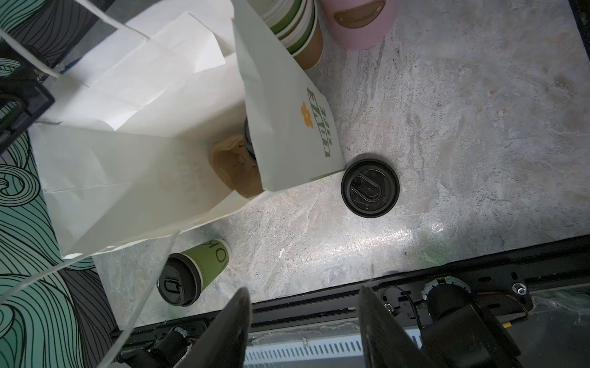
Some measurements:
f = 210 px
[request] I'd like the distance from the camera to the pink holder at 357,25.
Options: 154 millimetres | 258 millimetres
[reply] 258 millimetres
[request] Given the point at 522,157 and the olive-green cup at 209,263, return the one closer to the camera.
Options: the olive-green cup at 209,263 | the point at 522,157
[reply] the point at 522,157
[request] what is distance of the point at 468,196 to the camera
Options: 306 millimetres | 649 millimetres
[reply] 306 millimetres
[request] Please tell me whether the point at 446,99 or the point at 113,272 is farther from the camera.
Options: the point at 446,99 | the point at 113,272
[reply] the point at 113,272
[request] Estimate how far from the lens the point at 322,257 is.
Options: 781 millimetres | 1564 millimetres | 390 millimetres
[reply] 390 millimetres
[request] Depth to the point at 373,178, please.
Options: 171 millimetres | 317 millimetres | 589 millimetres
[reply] 317 millimetres
